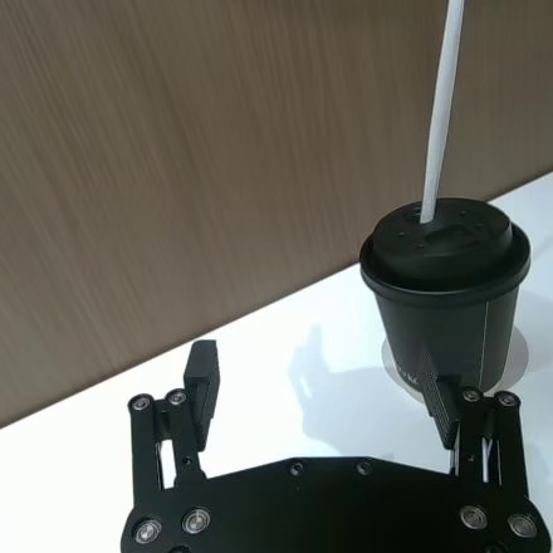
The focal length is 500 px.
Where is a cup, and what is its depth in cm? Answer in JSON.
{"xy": [444, 277], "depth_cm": 22.8}
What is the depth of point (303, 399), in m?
0.333
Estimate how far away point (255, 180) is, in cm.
38.1
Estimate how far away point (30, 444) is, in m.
0.352
